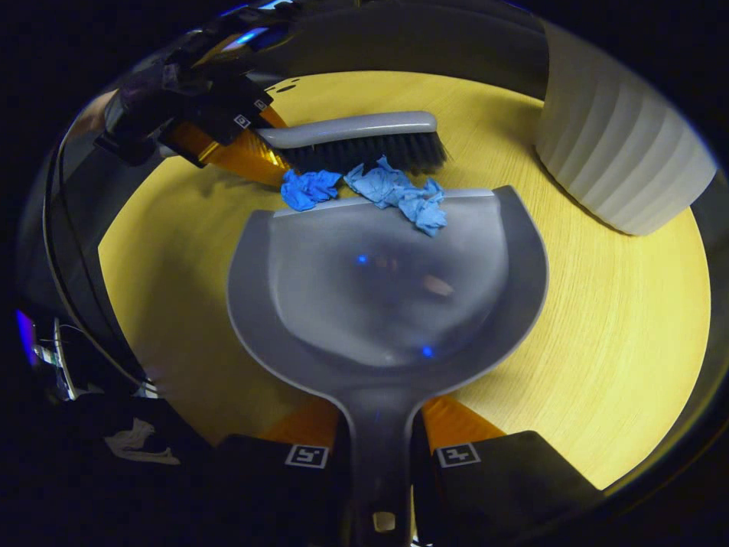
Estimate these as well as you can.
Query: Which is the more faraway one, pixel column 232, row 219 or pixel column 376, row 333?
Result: Pixel column 232, row 219
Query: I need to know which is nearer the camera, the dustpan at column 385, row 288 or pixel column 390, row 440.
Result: Pixel column 390, row 440
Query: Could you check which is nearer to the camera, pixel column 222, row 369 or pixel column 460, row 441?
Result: Pixel column 460, row 441
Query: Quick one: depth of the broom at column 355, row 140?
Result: 0.161m
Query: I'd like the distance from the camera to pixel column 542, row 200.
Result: 0.157m
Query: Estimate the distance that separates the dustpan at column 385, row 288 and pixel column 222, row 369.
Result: 0.151m
